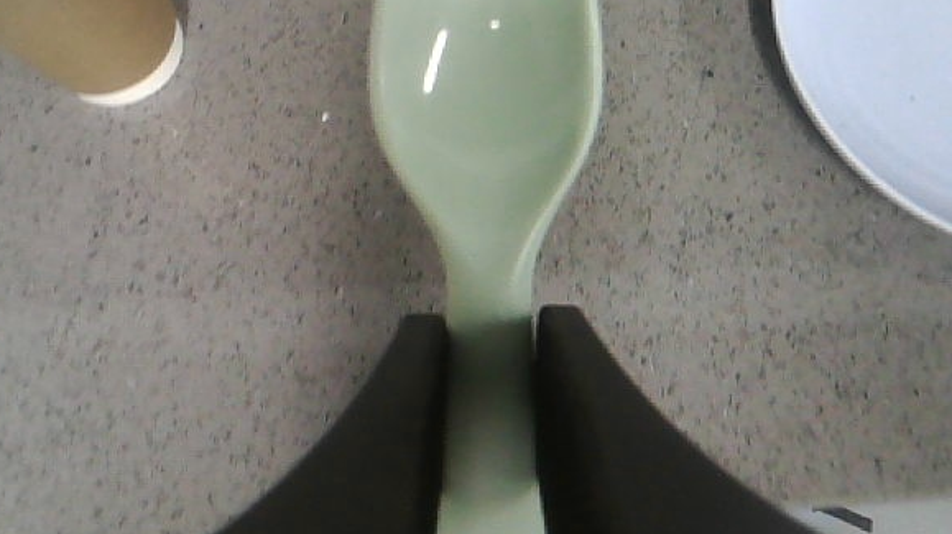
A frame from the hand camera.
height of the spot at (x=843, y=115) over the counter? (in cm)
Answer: 1.7
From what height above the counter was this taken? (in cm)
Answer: 34.7
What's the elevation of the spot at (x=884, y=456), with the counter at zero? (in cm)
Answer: 0.0
